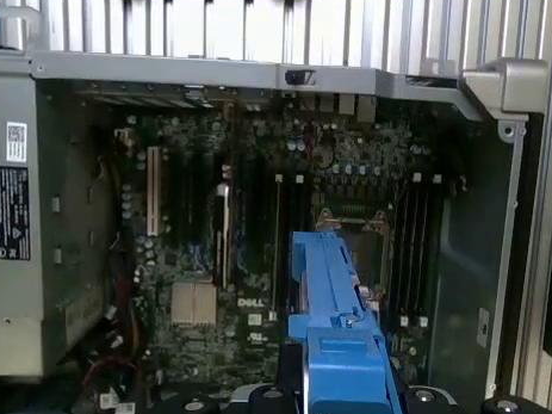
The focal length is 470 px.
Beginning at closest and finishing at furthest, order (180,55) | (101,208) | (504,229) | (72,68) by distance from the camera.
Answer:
(72,68) < (504,229) < (101,208) < (180,55)

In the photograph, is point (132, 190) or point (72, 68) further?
point (132, 190)

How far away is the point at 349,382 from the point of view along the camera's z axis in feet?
0.359

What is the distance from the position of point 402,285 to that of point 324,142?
0.555ft

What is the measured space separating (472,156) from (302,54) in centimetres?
19.2

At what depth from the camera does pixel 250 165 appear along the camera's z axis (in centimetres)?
46.9

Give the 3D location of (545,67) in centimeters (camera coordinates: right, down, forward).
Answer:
(18.3, -9.5, 31.4)

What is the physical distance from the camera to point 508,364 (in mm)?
359

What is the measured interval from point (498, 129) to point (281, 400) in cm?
27.6

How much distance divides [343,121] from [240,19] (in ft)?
0.465

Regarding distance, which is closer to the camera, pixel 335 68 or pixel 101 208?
pixel 335 68

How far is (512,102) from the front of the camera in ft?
1.031

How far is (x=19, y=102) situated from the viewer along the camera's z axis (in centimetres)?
31.2

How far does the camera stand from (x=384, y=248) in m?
0.481

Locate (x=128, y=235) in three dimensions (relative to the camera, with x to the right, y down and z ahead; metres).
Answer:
(-0.146, 0.029, 0.472)

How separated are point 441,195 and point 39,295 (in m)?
0.370

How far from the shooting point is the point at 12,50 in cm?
31.0

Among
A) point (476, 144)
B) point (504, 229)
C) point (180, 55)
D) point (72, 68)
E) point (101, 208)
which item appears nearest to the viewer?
point (72, 68)

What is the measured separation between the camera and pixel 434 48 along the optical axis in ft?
1.554

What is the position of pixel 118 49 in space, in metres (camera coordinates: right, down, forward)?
(-0.152, -0.153, 0.466)

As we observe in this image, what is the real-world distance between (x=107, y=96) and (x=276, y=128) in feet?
0.532

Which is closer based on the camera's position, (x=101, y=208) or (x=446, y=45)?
(x=101, y=208)

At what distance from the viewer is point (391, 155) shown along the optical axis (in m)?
0.471
